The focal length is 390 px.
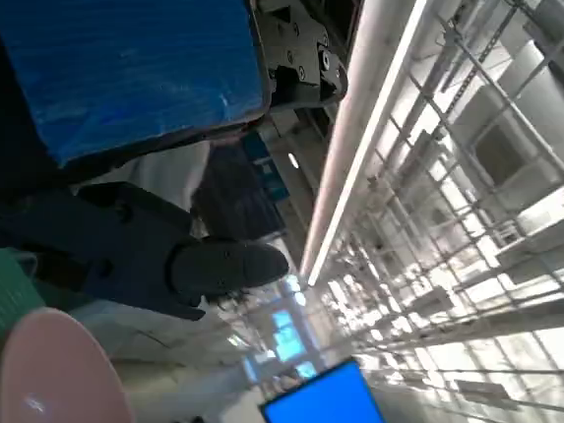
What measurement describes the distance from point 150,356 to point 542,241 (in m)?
2.87

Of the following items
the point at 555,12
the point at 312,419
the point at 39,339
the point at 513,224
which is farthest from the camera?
the point at 513,224

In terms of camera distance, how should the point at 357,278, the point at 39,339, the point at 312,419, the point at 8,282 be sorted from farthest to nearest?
the point at 357,278 → the point at 312,419 → the point at 8,282 → the point at 39,339

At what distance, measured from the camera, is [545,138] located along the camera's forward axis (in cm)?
250.5

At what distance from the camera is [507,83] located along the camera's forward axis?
2.65 metres

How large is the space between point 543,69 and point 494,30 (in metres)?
0.51

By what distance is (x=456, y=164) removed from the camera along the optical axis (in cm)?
344.3

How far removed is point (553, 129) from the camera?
243.4cm

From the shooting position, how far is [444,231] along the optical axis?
401.0cm

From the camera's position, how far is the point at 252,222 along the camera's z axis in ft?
5.88

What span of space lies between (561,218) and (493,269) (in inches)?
35.96

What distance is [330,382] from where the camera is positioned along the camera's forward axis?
1.30m

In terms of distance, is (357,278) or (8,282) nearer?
(8,282)

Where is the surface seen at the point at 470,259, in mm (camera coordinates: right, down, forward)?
(1833, 464, 3765)

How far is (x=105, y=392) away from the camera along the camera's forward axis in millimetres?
364

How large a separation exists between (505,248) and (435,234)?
94.0 cm

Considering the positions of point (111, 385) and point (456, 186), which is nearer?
point (111, 385)

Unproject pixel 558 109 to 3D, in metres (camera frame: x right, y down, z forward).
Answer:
(1.666, -0.613, 2.365)

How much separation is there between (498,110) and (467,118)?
379mm

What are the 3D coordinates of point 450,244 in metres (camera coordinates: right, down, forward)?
(1.729, 0.340, 3.992)

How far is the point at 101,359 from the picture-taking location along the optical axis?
0.36 metres

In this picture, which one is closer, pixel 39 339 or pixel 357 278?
pixel 39 339

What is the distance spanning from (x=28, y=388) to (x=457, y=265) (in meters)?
4.24
